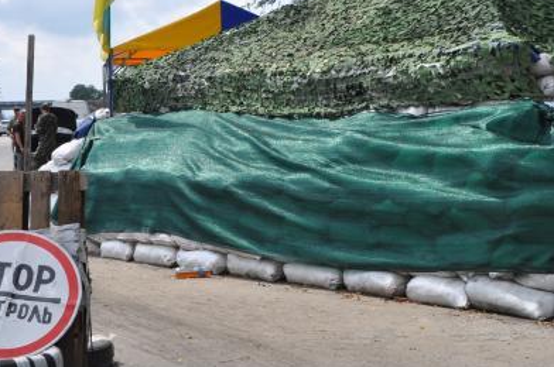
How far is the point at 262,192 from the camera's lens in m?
8.81

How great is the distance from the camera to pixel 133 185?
986 centimetres

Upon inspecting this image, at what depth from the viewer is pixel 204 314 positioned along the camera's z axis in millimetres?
7240

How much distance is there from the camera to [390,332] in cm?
678

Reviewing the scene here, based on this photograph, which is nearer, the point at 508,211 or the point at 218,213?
the point at 508,211

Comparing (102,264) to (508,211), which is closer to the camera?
(508,211)

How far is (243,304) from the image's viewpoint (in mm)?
7669

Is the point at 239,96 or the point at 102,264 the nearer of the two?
the point at 102,264

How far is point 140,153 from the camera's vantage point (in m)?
10.4

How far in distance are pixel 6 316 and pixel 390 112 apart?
643 centimetres

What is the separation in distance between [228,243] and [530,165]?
119 inches

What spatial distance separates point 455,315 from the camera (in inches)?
292

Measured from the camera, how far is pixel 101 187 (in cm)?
1010

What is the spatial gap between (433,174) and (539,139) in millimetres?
1134

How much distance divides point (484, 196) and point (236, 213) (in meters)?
2.54

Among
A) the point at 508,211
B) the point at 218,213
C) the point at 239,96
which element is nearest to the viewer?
the point at 508,211

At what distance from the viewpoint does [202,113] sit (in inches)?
441

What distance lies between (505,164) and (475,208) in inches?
19.4

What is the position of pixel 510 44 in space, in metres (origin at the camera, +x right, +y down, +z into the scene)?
(2.39, -1.44, 9.23)

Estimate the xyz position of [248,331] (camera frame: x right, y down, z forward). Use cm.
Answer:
(-23, 113, 669)

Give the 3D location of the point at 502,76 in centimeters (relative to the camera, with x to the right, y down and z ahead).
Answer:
(229, -110, 918)

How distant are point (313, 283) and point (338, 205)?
2.59ft

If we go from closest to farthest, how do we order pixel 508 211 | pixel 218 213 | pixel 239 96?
pixel 508 211 < pixel 218 213 < pixel 239 96
